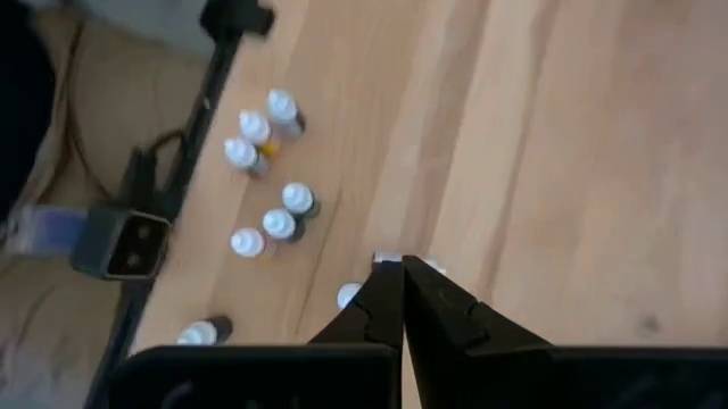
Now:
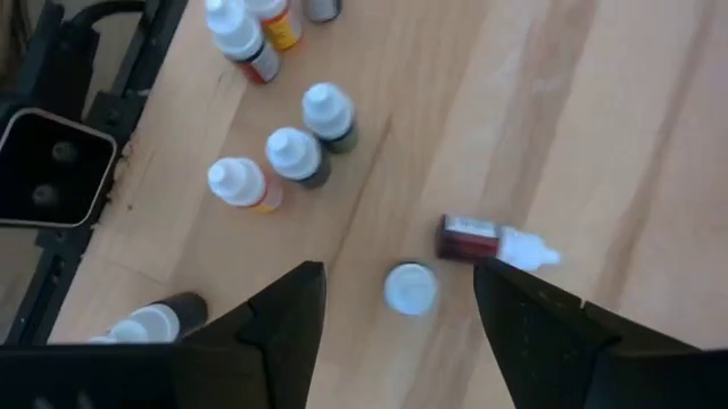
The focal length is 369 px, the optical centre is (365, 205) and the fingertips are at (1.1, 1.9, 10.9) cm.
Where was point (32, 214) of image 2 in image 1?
[127, 272]
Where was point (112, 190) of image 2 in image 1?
[166, 252]
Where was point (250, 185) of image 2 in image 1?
[255, 245]
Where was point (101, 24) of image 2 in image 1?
[159, 151]
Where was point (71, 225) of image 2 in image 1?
[146, 276]
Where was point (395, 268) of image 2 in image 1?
[342, 287]
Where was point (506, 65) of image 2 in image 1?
[411, 150]
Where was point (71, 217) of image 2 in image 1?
[144, 271]
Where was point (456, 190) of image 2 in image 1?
[383, 235]
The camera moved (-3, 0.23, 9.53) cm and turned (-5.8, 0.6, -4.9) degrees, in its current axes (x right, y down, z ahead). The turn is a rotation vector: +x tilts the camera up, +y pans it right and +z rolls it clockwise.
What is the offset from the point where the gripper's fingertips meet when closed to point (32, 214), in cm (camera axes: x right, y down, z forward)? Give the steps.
Match in image 1: (127, 272)
Lens distortion: small
With the camera's turn undone = (127, 272) rotated by (5.8, -0.6, 4.9) degrees = (121, 214)
Disparity in x = 121 - 32 = 89 px
Pixels from centre = 121 - 365 = -244 px
Depth = (focal length · move right - pixels from centre · move ahead) / disparity = (369 · (-3) - (-244) · 9.53) / 89 = (-1107 - (-2325.32)) / 89 = 1218.32 / 89 = 13.7 cm
Right of the camera = (x - centre x) · depth / focal length = (32 - 365) · 13.7 / 369 = -12.4 cm
Down from the camera = (y - centre y) · depth / focal length = (214 - 205) · 13.7 / 369 = 0.3 cm
From the fingertips = (right, down, depth) - fingertips = (-12.4, 0.3, 13.7) - (1.1, 1.9, 10.9) = (-13.5, -1.6, 2.8) cm
Would closing now pinch that exact spot? no
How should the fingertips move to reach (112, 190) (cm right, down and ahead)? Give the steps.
Match in image 1: (166, 252)
Lens distortion: small
With the camera's turn undone = (166, 252) rotated by (5.8, -0.6, 4.9) degrees = (160, 197)
Disparity in x = 160 - 112 = 48 px
Pixels from centre = 160 - 365 = -205 px
Depth = (focal length · move right - pixels from centre · move ahead) / disparity = (369 · (-3) - (-205) · 9.53) / 48 = (-1107 - (-1953.65)) / 48 = 846.65 / 48 = 17.6 cm
Right of the camera ≈ -12.3 cm
Down from the camera ≈ -0.7 cm
From the fingertips = (right, down, depth) - fingertips = (-12.3, -0.7, 17.6) - (1.1, 1.9, 10.9) = (-13.4, -2.6, 6.7) cm
Would closing now pinch that exact spot? no
